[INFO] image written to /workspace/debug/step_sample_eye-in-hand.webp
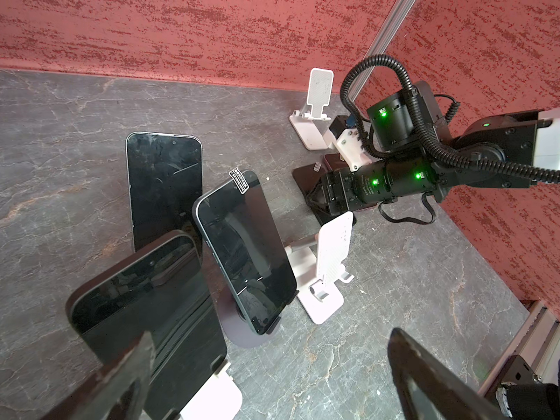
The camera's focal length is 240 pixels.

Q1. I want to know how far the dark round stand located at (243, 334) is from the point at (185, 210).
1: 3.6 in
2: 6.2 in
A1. 2

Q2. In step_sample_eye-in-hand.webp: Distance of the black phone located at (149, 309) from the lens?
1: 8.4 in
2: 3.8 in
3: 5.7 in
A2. 3

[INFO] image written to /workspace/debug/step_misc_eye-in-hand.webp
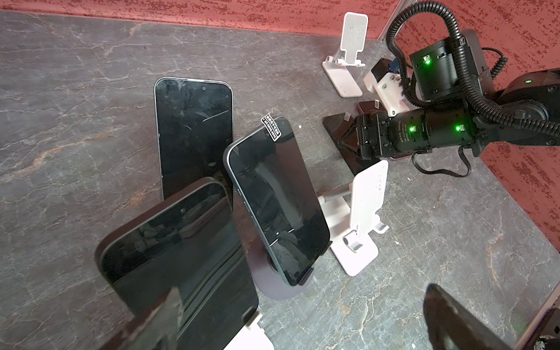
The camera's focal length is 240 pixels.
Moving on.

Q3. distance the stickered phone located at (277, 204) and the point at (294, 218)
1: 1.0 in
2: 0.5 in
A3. 1

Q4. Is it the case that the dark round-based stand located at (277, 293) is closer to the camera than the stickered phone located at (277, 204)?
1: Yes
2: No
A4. 2

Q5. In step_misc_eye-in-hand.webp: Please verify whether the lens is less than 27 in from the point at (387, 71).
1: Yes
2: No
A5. 1

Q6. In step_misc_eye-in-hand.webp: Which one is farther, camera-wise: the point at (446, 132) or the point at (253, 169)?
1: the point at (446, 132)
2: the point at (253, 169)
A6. 1

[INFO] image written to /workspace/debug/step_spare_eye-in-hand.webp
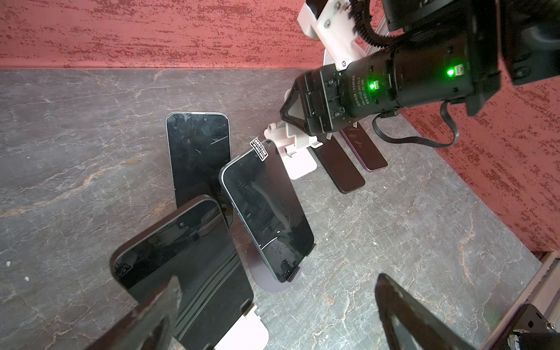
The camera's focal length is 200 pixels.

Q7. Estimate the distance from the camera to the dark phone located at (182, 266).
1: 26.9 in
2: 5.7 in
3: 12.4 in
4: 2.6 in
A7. 2

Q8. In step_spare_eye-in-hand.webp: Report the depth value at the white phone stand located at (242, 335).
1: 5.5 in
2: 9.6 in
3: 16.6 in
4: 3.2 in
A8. 2

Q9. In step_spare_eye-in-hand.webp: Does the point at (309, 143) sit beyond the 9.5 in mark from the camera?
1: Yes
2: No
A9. 1

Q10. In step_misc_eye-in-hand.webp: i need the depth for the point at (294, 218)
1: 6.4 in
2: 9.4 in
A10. 2

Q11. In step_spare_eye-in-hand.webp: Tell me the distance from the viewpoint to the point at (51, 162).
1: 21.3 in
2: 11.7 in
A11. 2

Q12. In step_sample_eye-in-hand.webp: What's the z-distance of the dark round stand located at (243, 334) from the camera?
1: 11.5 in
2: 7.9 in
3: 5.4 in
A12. 1

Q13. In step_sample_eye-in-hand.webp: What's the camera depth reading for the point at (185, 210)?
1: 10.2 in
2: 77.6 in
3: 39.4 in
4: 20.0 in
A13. 1

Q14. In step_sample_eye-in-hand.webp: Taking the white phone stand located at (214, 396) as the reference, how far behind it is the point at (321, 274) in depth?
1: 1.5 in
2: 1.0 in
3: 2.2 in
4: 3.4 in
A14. 3

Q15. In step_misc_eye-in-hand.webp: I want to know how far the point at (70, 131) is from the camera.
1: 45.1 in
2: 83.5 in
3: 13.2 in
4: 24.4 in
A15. 3

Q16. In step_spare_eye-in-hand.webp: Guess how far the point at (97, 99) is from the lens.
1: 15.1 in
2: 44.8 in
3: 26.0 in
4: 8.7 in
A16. 1

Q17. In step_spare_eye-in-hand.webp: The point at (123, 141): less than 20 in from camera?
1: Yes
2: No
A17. 1

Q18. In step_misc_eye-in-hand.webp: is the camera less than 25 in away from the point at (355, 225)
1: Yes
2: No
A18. 1

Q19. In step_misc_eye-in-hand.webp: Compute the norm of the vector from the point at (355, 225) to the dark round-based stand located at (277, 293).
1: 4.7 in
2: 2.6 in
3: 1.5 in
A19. 1

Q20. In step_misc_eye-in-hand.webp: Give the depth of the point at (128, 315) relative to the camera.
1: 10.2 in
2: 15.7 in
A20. 1

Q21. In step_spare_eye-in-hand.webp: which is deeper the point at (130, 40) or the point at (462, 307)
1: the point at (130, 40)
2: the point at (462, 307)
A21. 1

